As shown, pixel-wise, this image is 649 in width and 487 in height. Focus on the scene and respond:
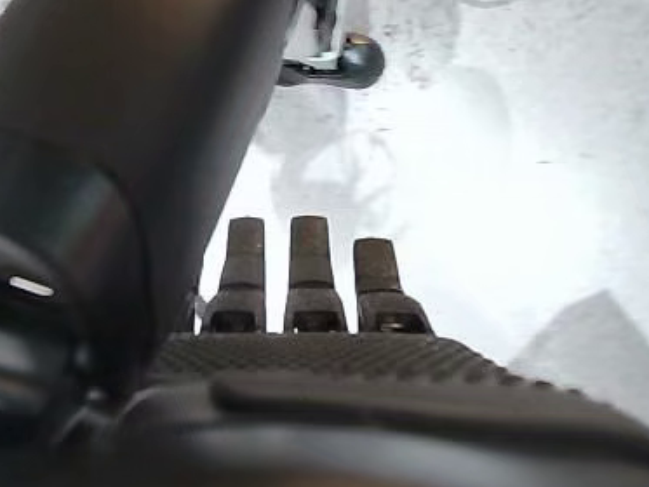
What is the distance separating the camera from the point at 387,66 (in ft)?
2.048

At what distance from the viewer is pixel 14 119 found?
0.149 ft

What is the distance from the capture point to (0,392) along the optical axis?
0.047 metres

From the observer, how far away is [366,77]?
59.4 cm

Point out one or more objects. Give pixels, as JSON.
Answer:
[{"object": "grey floor", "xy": [634, 122]}]

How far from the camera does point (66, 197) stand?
4.5 centimetres

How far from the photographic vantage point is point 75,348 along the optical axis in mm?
50

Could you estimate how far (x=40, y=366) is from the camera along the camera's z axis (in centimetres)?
4.8
